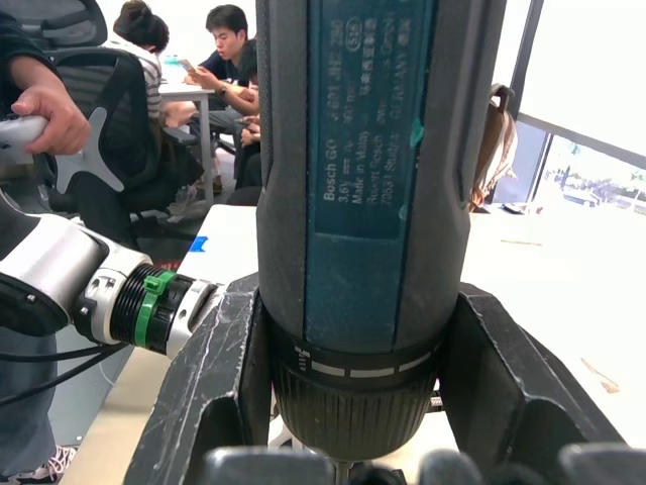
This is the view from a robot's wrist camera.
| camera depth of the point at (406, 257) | 0.061 metres |
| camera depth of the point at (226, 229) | 0.556 metres |
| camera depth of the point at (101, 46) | 1.093 metres |
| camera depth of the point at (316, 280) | 0.063 metres |
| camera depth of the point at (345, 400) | 0.073 metres |
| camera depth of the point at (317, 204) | 0.059 metres |
